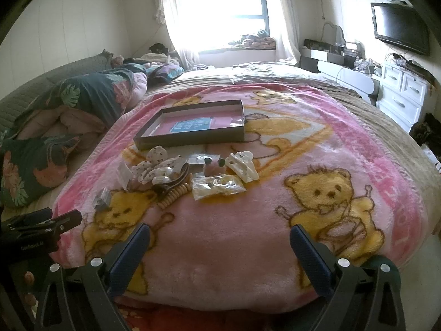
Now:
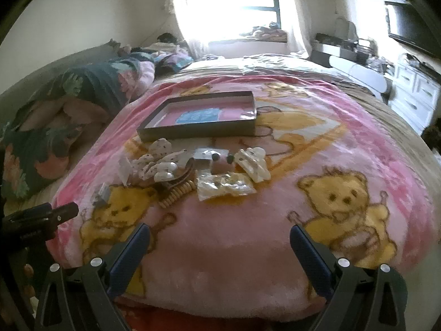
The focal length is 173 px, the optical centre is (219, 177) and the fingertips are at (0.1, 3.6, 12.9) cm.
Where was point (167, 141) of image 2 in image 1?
[163, 148]
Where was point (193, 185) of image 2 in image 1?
[189, 187]
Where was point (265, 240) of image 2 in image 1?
[257, 233]
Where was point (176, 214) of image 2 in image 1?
[174, 214]
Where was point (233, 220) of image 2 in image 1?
[226, 216]
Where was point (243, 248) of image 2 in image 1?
[237, 241]
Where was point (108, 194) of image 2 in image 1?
[109, 198]
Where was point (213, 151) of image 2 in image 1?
[206, 156]
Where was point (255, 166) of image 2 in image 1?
[244, 168]
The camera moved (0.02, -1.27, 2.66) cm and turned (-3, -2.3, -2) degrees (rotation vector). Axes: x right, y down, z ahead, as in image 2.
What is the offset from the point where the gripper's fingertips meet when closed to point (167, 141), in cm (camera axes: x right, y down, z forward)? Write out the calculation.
Same point in image 1: (163, 148)
Lens distortion: small
Without the rotation = (163, 148) rotated by (3, 2.3, 2) degrees = (171, 137)
Parallax in x = 171 - 167 = 4 px, too small to triangulate
Estimated depth ≈ 33.0 cm
Right of the camera ≈ -10.5 cm
Down from the camera ≈ -7.3 cm
Offset = (right, down, depth) - fingertips = (-10.5, -7.3, 33.0) - (0.1, 3.6, 12.9) = (-10.6, -10.9, 20.1) cm
Is that point where the fingertips would close? no
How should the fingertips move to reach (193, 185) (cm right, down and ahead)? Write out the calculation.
Same point in image 1: (189, 187)
Lens distortion: small
Without the rotation = (189, 187) rotated by (3, 2.3, 2) degrees = (196, 177)
Parallax in y = 177 - 185 = -8 px, too small to triangulate
Estimated depth ≈ 26.9 cm
Right of the camera = (x - centre x) × depth / focal length = (193 - 219) × 26.9 / 173 = -4.0 cm
Down from the camera = (y - centre y) × depth / focal length = (185 - 177) × 26.9 / 173 = 1.2 cm
Offset = (right, down, depth) - fingertips = (-4.0, 1.2, 26.9) - (0.1, 3.6, 12.9) = (-4.1, -2.4, 14.0) cm
Is that point where the fingertips would close? no
